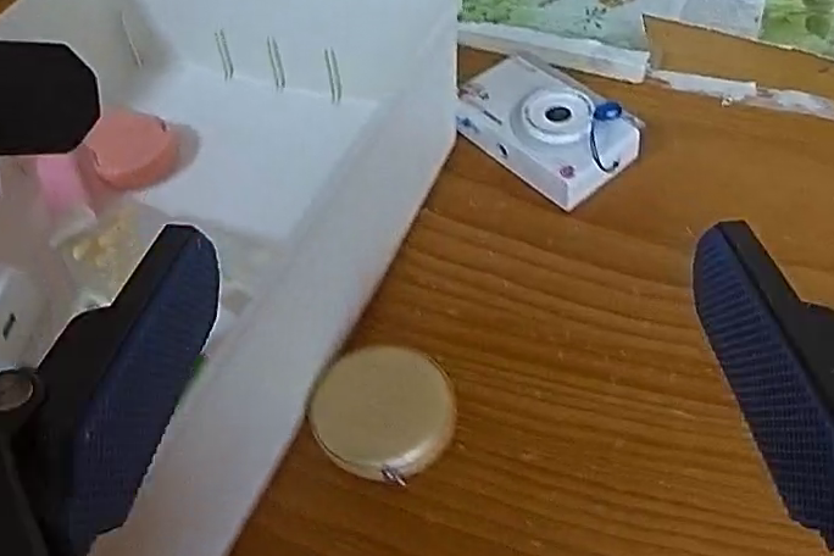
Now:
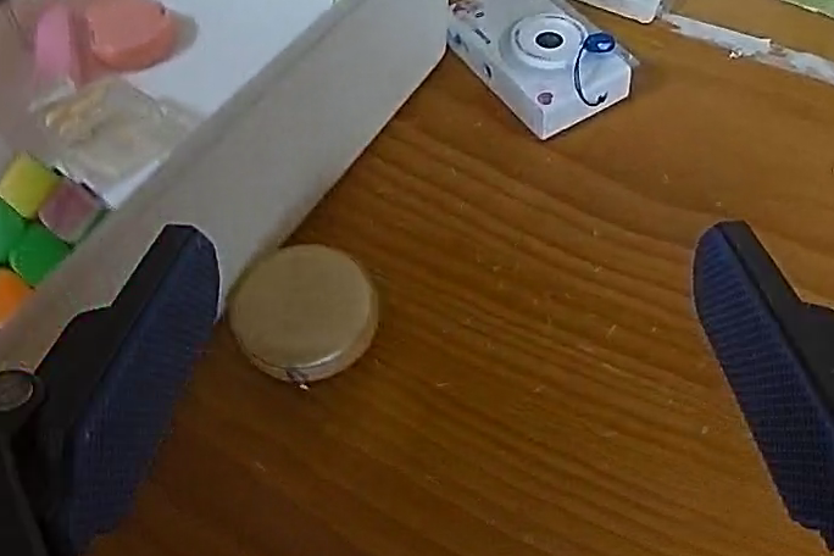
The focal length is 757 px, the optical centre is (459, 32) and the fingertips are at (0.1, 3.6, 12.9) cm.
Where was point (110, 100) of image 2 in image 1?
[137, 227]
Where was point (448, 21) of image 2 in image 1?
[455, 106]
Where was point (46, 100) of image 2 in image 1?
[68, 233]
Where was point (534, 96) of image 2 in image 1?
[556, 171]
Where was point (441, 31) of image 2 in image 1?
[451, 117]
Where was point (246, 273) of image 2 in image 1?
[319, 382]
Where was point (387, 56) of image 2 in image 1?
[408, 150]
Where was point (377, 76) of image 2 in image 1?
[403, 171]
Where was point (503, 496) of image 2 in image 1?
[607, 546]
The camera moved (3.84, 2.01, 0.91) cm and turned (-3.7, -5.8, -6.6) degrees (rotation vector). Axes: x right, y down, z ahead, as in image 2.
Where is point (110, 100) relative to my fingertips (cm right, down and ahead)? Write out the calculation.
Same point in image 1: (137, 227)
Lens distortion: large, but it mostly cancels out here
With the camera's turn undone = (137, 227) rotated by (3.7, 5.8, 6.6) degrees = (211, 138)
Shift in x = 211 - 110 = 101 px
Pixels from centre = 211 - 459 = -248 px
Depth = (focal length * move right - pixels from centre * move ahead) / shift = (757 * 3.84 - (-248) * 0.91) / 101 = (2906.88 - (-225.68)) / 101 = 3132.56 / 101 = 31.0 cm
Right of the camera ≈ -15.5 cm
Down from the camera ≈ 3.0 cm
Offset = (right, down, depth) - fingertips = (-15.5, 3.0, 31.0) - (0.1, 3.6, 12.9) = (-15.6, -0.6, 18.1) cm
Between the fingers? no
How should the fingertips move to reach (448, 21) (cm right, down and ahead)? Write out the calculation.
Same point in image 1: (455, 106)
Lens distortion: small
With the camera's turn undone = (455, 106) rotated by (3.7, 5.8, 6.6) degrees = (526, 61)
Shift in x = 526 - 448 = 78 px
Pixels from centre = 526 - 459 = 67 px
Depth = (focal length * move right - pixels from centre * move ahead) / shift = (757 * 3.84 - 67 * 0.91) / 78 = (2906.88 - 60.97) / 78 = 2845.91 / 78 = 36.5 cm
Right of the camera = (x - centre x) * depth / focal length = (448 - 459) * 36.5 / 757 = -0.5 cm
Down from the camera = (y - centre y) * depth / focal length = (21 - 32) * 36.5 / 757 = -0.5 cm
Offset = (right, down, depth) - fingertips = (-0.5, -0.5, 36.5) - (0.1, 3.6, 12.9) = (-0.6, -4.1, 23.6) cm
Between the fingers? no
